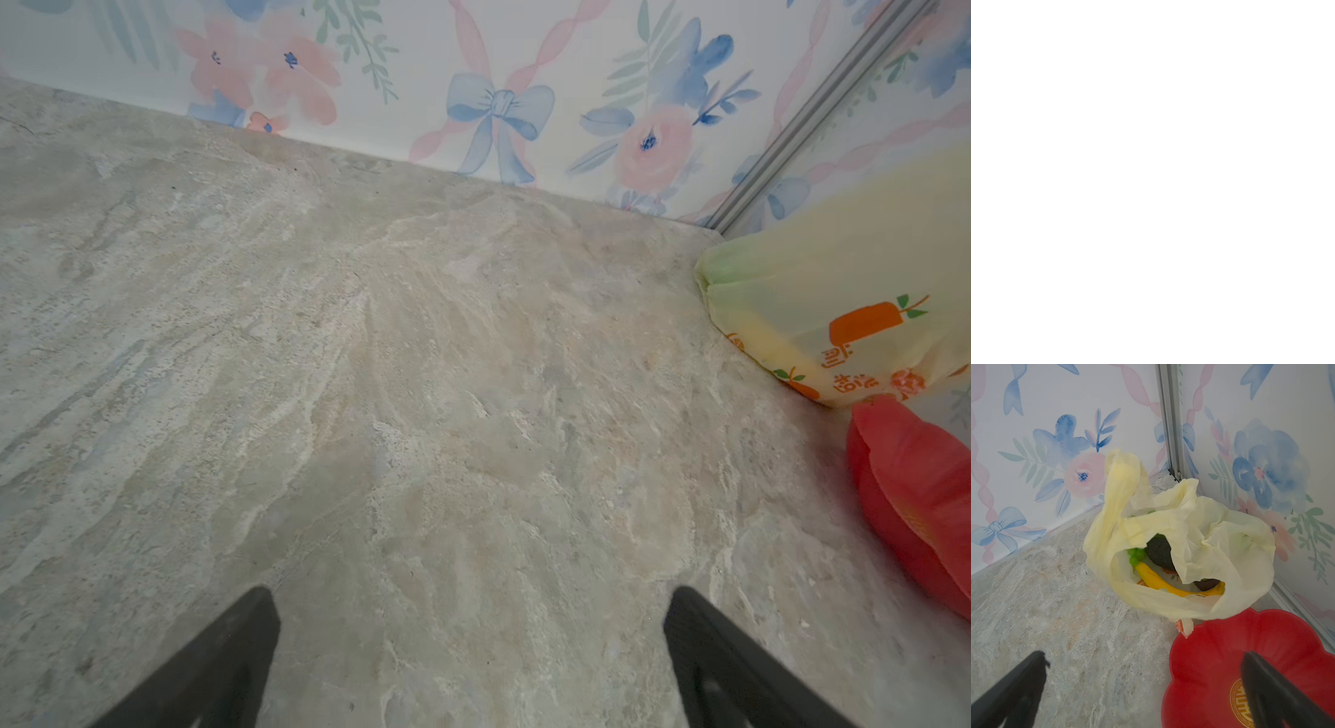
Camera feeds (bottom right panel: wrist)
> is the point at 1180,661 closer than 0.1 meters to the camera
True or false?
false
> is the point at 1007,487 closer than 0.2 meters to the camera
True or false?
false
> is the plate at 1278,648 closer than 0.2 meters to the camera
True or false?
false
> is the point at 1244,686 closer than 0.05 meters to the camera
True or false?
false
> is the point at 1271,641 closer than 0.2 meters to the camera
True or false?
false
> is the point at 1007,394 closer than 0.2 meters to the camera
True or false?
false
